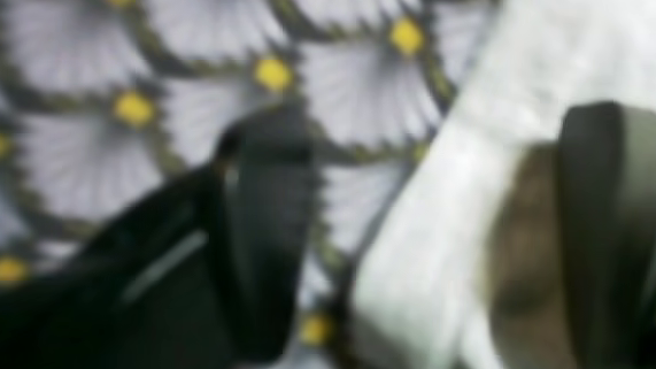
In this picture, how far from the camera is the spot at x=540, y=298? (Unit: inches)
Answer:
roughly 4.6 inches
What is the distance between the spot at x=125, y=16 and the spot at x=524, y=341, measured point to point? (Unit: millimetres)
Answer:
roughly 103 millimetres
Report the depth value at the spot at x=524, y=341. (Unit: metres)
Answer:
roughly 0.113 metres
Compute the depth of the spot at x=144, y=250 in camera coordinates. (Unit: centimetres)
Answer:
roughly 8.1 centimetres
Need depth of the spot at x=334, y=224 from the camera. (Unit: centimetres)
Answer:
roughly 12.7 centimetres
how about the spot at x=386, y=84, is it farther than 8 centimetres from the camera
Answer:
yes
